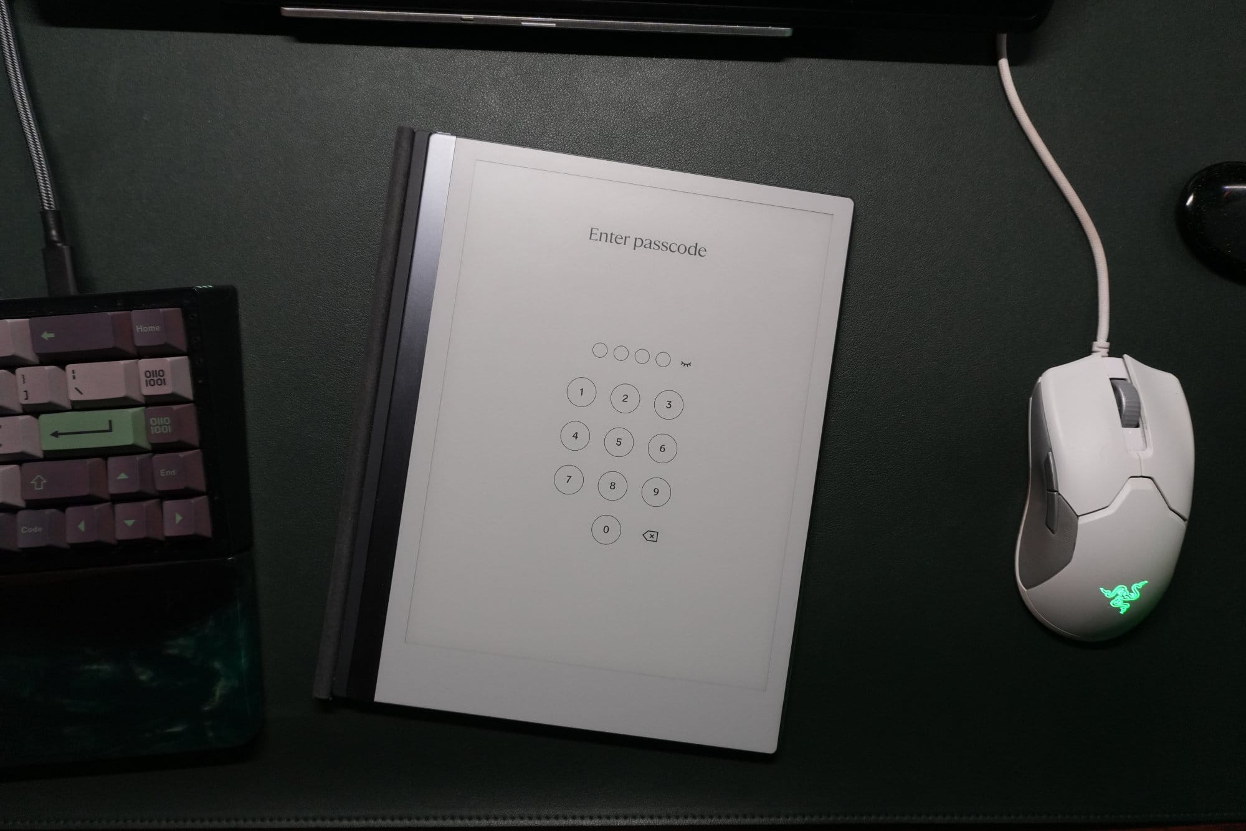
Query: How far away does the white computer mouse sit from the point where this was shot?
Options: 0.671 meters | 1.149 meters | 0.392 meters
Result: 0.392 meters
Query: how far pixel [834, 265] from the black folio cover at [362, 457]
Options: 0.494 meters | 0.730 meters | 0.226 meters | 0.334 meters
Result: 0.226 meters
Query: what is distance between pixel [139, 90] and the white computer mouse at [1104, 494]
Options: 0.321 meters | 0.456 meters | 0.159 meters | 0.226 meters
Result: 0.456 meters
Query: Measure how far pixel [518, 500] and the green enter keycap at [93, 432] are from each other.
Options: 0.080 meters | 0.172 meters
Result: 0.172 meters
